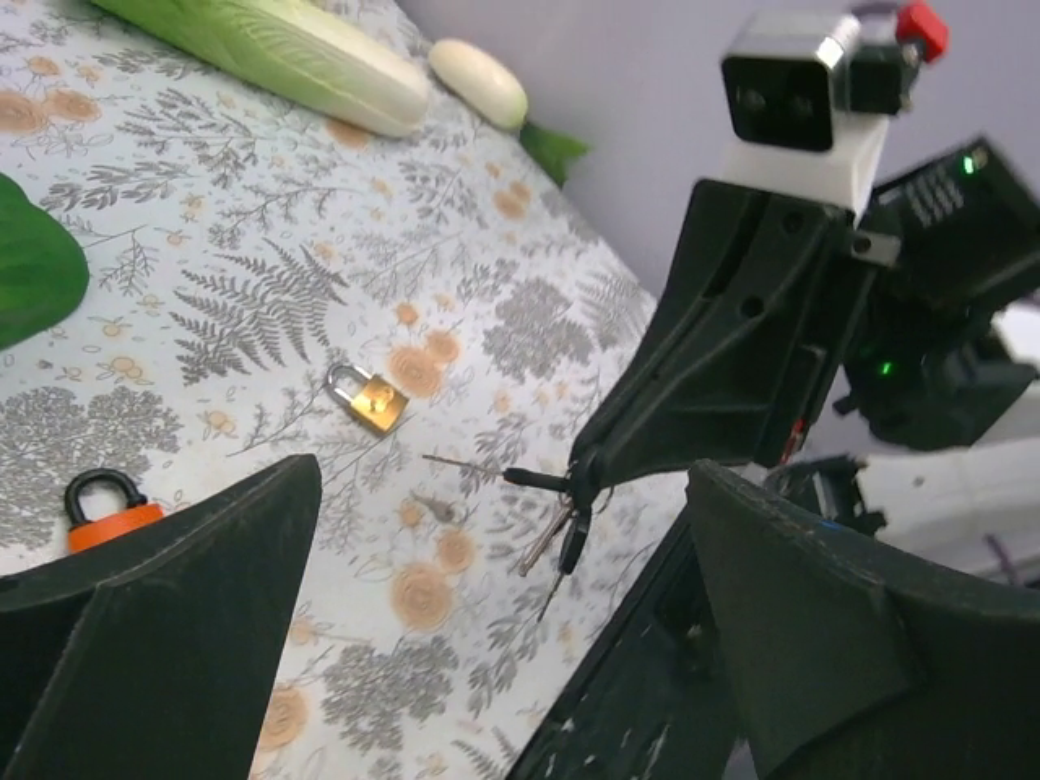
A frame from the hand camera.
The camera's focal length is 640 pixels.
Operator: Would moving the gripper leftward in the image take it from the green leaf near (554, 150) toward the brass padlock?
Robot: Yes
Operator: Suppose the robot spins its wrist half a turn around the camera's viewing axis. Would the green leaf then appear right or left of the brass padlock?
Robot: Left
